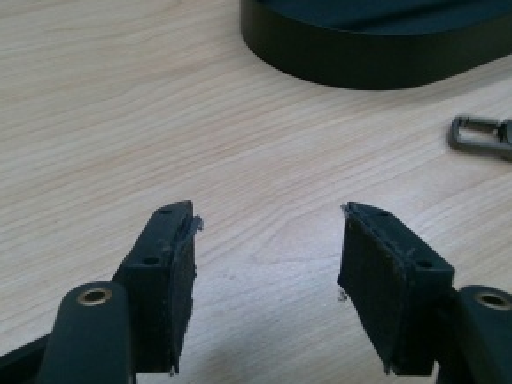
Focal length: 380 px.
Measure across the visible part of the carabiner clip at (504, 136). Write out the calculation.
Real span ≈ 1.8 cm
Endpoints: (500, 157), (508, 120)
Apparent span = √((508 − 500)² + (157 − 120)²) = 38 px
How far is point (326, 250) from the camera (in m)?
0.144
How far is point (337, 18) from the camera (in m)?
0.252
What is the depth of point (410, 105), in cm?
19.6
